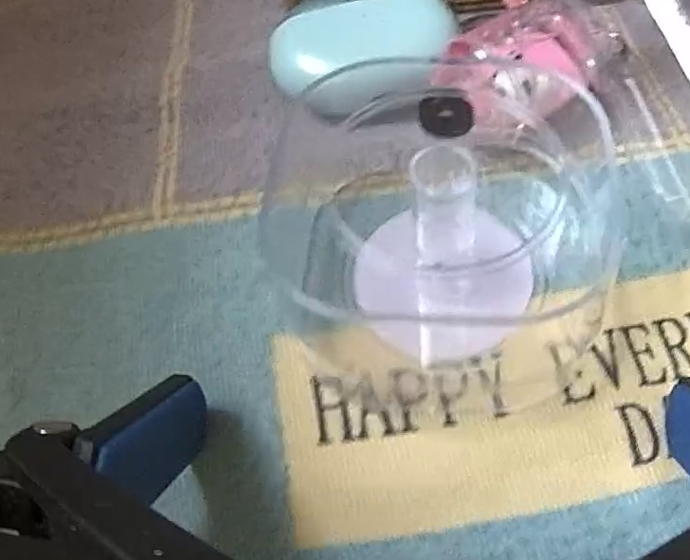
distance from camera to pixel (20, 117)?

0.217 meters

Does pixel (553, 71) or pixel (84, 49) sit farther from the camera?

pixel (84, 49)

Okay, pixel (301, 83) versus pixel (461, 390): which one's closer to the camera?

pixel (461, 390)

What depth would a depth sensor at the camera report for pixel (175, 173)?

0.197 meters

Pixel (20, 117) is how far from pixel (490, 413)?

0.178 meters

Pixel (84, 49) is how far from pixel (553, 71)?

0.164 meters

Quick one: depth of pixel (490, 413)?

0.149 meters

